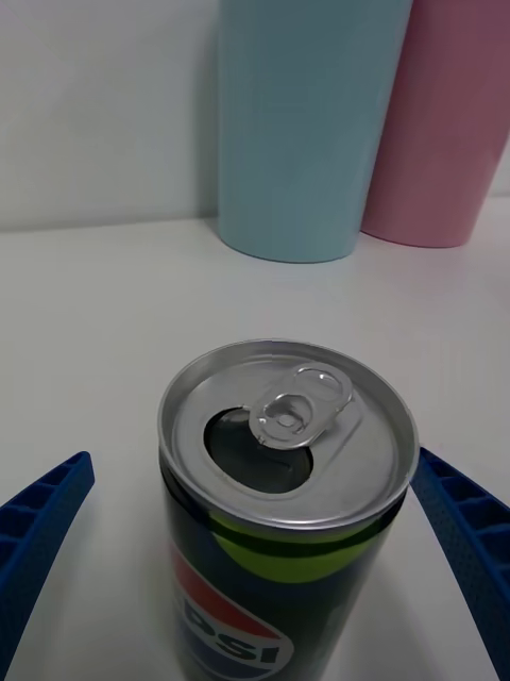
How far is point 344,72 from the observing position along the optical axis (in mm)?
315

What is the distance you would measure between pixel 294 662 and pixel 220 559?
0.147ft

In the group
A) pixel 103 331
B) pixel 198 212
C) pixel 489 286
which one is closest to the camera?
pixel 103 331

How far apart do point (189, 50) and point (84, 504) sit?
0.419 meters

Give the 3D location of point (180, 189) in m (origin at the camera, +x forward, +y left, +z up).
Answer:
(0.470, 0.083, 0.172)

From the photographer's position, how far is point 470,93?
0.375 m

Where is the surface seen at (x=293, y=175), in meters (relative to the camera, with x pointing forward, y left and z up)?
(0.357, -0.035, 0.144)

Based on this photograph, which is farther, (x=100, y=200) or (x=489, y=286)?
(x=100, y=200)

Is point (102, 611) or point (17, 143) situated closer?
point (102, 611)

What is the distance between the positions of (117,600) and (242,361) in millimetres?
106

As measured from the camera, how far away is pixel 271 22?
0.988 feet

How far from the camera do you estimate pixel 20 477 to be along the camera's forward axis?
183 millimetres

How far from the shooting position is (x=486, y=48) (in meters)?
0.355

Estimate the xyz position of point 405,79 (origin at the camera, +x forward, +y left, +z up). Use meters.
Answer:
(0.387, -0.142, 0.246)

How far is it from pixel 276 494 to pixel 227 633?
0.042 meters

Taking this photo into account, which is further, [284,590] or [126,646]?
[126,646]

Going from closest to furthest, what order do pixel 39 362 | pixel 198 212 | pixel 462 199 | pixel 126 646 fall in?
pixel 126 646, pixel 39 362, pixel 462 199, pixel 198 212

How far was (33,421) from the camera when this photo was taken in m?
0.211

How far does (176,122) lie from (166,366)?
0.301 m

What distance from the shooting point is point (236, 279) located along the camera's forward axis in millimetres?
367

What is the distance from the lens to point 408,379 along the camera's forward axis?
257 millimetres

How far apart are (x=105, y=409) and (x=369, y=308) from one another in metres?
0.215

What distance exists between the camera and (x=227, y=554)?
7.3 centimetres
